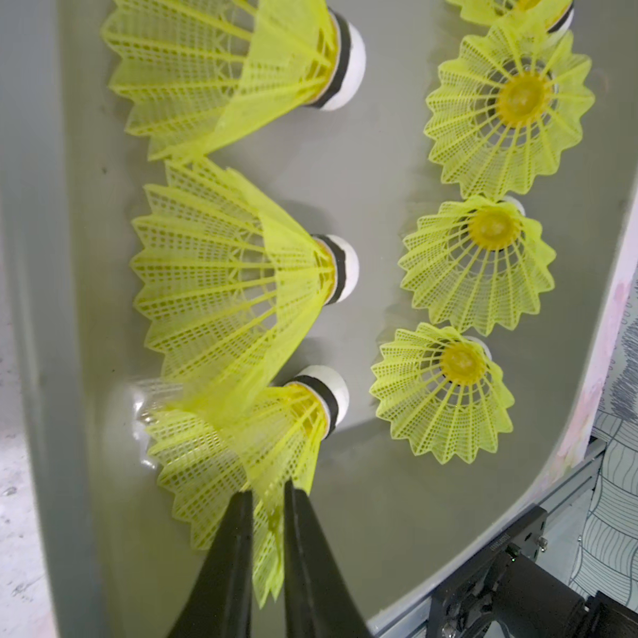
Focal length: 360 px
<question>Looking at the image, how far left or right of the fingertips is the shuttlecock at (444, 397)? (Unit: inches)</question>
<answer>Right 3.9 in</answer>
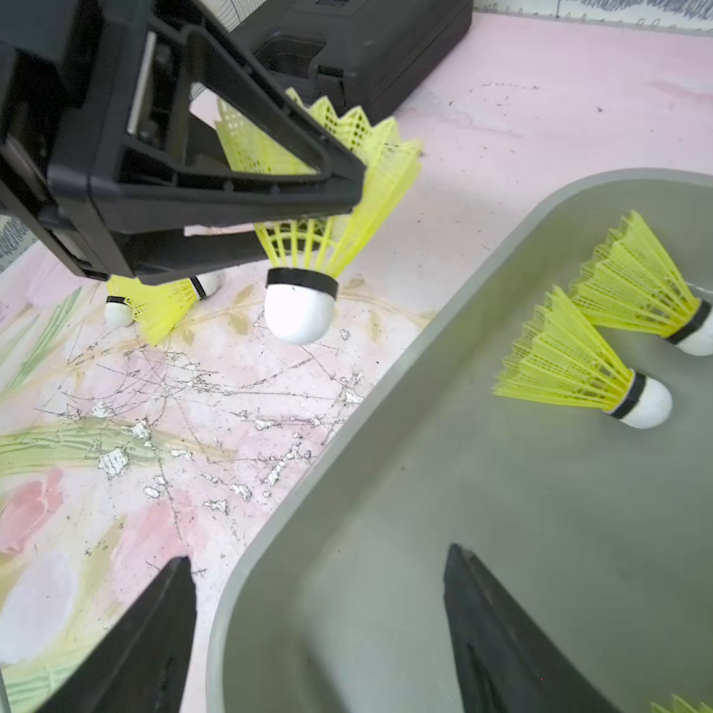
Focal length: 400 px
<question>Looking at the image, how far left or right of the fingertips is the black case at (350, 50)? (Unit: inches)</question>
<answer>Right 1.1 in</answer>
